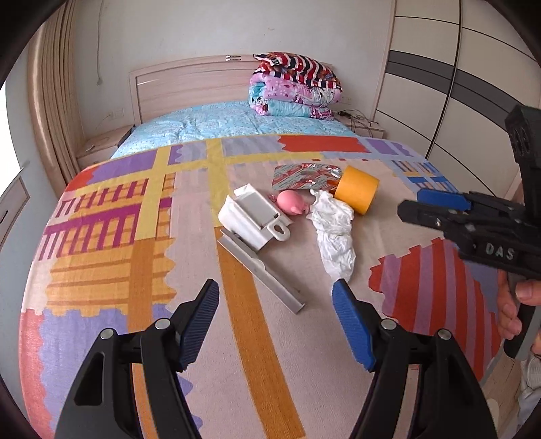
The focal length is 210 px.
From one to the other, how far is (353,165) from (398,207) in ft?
0.63

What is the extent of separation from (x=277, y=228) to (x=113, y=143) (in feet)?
5.43

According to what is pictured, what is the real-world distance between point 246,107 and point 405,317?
1710 millimetres

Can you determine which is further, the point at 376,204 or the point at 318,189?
the point at 376,204

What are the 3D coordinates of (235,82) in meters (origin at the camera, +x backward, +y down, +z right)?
(-1.400, -1.255, -0.346)

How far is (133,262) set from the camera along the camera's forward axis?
0.529 ft

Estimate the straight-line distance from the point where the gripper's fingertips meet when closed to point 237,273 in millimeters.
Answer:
51

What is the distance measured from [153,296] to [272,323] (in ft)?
0.33

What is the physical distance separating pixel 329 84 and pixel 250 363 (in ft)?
5.57

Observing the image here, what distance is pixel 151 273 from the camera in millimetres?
158

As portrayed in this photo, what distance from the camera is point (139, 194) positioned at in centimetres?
22.3

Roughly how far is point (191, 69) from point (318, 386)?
1.92 m

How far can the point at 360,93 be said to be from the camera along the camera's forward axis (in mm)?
1709

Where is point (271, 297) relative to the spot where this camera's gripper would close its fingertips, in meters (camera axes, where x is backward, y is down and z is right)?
(-0.028, 0.017, -0.004)

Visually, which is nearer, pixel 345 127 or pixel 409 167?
pixel 409 167

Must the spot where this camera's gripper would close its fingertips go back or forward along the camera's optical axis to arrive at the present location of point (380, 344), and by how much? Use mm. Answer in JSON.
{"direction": "back", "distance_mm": 65}

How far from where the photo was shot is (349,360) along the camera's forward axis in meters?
0.13

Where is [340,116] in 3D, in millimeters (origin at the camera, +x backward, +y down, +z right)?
(-1679, -1080, 602)

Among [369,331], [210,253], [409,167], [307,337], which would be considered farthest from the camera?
[409,167]

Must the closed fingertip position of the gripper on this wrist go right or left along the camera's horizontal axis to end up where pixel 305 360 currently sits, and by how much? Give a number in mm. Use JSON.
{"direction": "right", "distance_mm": 21}

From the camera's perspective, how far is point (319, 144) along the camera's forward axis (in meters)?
0.35

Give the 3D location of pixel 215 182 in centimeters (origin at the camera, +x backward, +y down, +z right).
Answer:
(-24.8, -6.1, -7.6)

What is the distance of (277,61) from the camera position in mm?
1030

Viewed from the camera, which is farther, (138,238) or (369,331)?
(138,238)

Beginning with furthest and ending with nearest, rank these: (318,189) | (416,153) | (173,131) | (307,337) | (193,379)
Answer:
(173,131) > (416,153) > (318,189) > (307,337) > (193,379)

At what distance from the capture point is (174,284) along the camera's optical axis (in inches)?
6.10

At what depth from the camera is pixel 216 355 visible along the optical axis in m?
0.12
